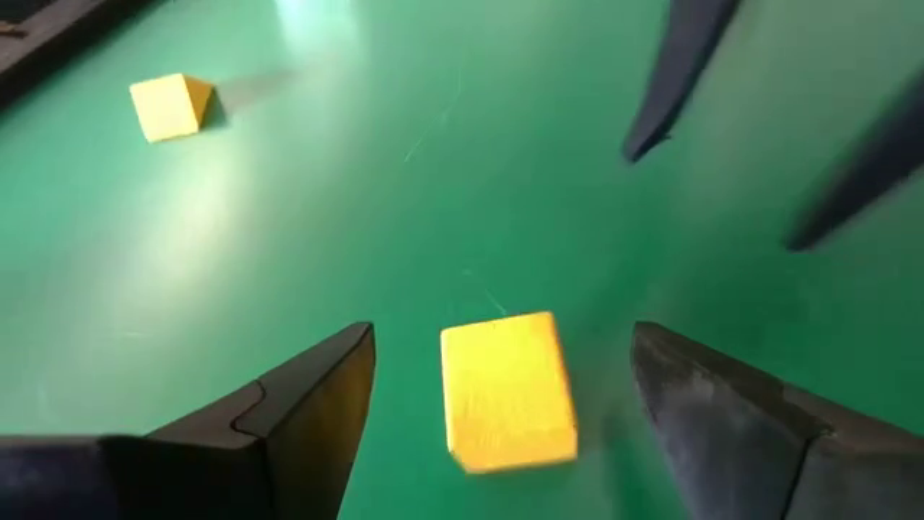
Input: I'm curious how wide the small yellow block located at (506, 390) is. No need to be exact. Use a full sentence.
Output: Width-wise, the small yellow block located at (506, 390) comes in at 3 centimetres.
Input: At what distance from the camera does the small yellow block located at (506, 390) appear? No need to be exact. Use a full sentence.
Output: From the look of it, the small yellow block located at (506, 390) is 11 centimetres from the camera.
